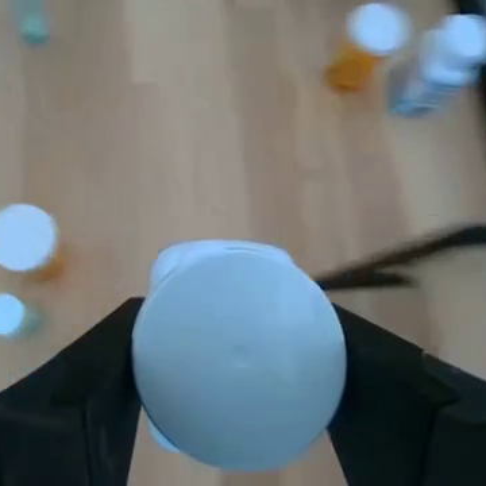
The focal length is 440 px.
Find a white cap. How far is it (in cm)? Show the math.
Pixel: (22, 234)
Endpoints: (20, 204), (20, 270)
Apparent size = 270 - 204 = 66 px
Actual size ≈ 4.4 cm
Depth = focal length × actual size / apparent size = 440 × 4.4 / 66 = 29.3 cm
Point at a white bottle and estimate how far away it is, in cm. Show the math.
Pixel: (459, 46)
Endpoints: (420, 47), (465, 85)
Apparent size = √((465 - 420)² + (85 - 47)²) = 59 px
Actual size ≈ 4.9 cm
Depth = focal length × actual size / apparent size = 440 × 4.9 / 59 = 36.5 cm
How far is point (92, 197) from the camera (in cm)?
36.4
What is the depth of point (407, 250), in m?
0.224
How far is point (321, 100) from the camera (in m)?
0.407
